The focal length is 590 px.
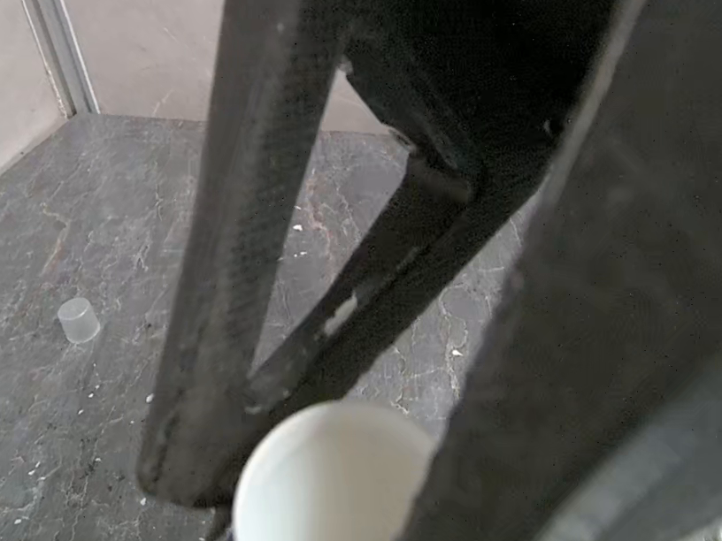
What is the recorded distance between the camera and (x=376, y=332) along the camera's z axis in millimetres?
95

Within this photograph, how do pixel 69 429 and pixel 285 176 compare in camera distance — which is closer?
pixel 285 176

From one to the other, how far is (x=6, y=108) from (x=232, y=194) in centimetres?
80.7

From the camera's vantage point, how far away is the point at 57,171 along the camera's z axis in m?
0.69

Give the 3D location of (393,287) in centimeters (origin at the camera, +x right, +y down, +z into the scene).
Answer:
(0.5, 0.2, 9.5)

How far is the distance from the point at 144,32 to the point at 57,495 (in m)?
0.57

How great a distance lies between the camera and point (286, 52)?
6.4 centimetres

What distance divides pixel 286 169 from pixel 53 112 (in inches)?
34.03

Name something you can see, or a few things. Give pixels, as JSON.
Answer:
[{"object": "small clear cap", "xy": [78, 323]}]

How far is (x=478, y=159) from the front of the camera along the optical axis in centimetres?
9.5

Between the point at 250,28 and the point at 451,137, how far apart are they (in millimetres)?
37

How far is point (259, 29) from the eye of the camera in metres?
0.06

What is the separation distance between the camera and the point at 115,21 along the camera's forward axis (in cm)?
75.9

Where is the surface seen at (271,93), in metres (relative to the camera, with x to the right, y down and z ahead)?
(-0.010, -0.019, 0.065)

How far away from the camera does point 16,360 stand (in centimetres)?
47.5

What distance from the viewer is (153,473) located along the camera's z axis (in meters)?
0.07
